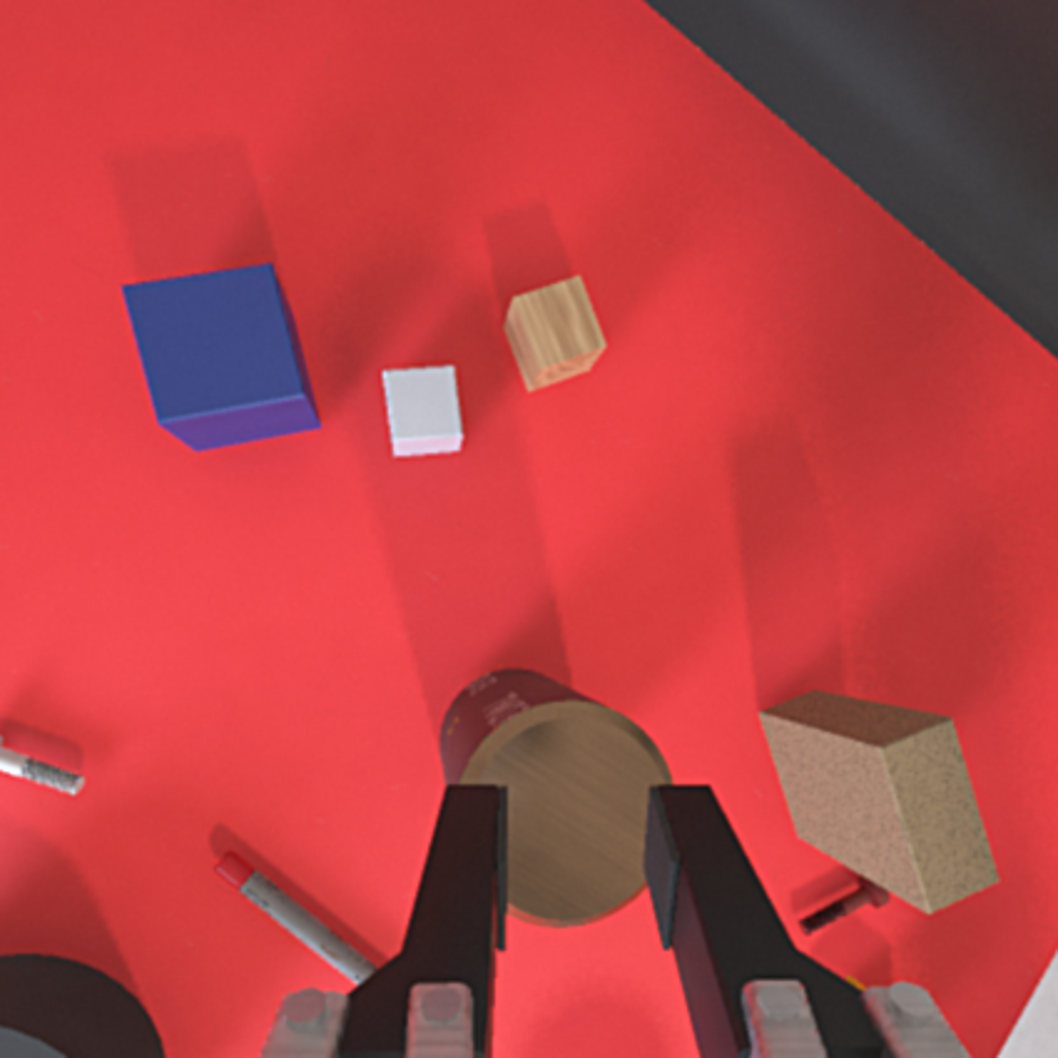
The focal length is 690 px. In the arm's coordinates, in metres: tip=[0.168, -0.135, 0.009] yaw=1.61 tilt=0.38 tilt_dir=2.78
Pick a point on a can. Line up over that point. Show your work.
Can: pixel (558, 792)
Spot straight below the gripper: (520, 751)
Error right in the picture ≈ 0.012 m
Error up in the picture ≈ -0.011 m
Picture right, in the arm's axes = (cos(yaw), sin(yaw)) = (cos(1.61), sin(1.61)) = (-0.039, 0.999)
Picture up, in the arm's axes = (-sin(yaw), cos(yaw)) = (-0.999, -0.039)
Move = error right * picture right + error up * picture up = 0.012 * (-0.039, 0.999) + (-0.011) * (-0.999, -0.039) = (0.011, 0.012) m
New position = tip + move = (0.168, -0.135) + (0.011, 0.012) = (0.179, -0.123) m
Length of the move = sqrt(0.011^2 + 0.012^2) = 0.016 m
Already lined up (within 0.02 m)? 0.016 < 0.02, so yes
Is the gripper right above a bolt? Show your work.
Bolt: pixel (13, 763)
Spot straight below the gripper: (520, 751)
Error right in the picture ≈ -0.183 m
Error up in the picture ≈ -0.020 m
Picture right, in the arm's axes = (cos(yaw), sin(yaw)) = (cos(1.61), sin(1.61)) = (-0.039, 0.999)
Picture up, in the arm's axes = (-sin(yaw), cos(yaw)) = (-0.999, -0.039)
Move = error right * picture right + error up * picture up = -0.183 * (-0.039, 0.999) + (-0.020) * (-0.999, -0.039) = (0.027, -0.182) m
New position = tip + move = (0.168, -0.135) + (0.027, -0.182) = (0.195, -0.317) m
Length of the move = sqrt(0.027^2 + (-0.182)^2) = 0.184 m
Lined up (within 0.02 m)? 0.184 >= 0.02, so no
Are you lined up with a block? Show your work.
Block: pixel (424, 409)
Spot straight below the gripper: (520, 751)
Error right in the picture ≈ -0.024 m
Error up in the picture ≈ 0.120 m
Picture right, in the arm's axes = (cos(yaw), sin(yaw)) = (cos(1.61), sin(1.61)) = (-0.039, 0.999)
Picture up, in the arm's axes = (-sin(yaw), cos(yaw)) = (-0.999, -0.039)
Move = error right * picture right + error up * picture up = -0.024 * (-0.039, 0.999) + 0.120 * (-0.999, -0.039) = (-0.119, -0.029) m
New position = tip + move = (0.168, -0.135) + (-0.119, -0.029) = (0.049, -0.164) m
Length of the move = sqrt((-0.119)^2 + (-0.029)^2) = 0.122 m
Lined up (within 0.02 m)? 0.122 >= 0.02, so no
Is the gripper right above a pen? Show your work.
Pen: pixel (294, 917)
Spot straight below the gripper: (520, 751)
Error right in the picture ≈ -0.080 m
Error up in the picture ≈ -0.089 m
Picture right, in the arm's axes = (cos(yaw), sin(yaw)) = (cos(1.61), sin(1.61)) = (-0.039, 0.999)
Picture up, in the arm's axes = (-sin(yaw), cos(yaw)) = (-0.999, -0.039)
Move = error right * picture right + error up * picture up = -0.080 * (-0.039, 0.999) + (-0.089) * (-0.999, -0.039) = (0.092, -0.076) m
New position = tip + move = (0.168, -0.135) + (0.092, -0.076) = (0.260, -0.211) m
Length of the move = sqrt(0.092^2 + (-0.076)^2) = 0.119 m
Lined up (within 0.02 m)? 0.119 >= 0.02, so no
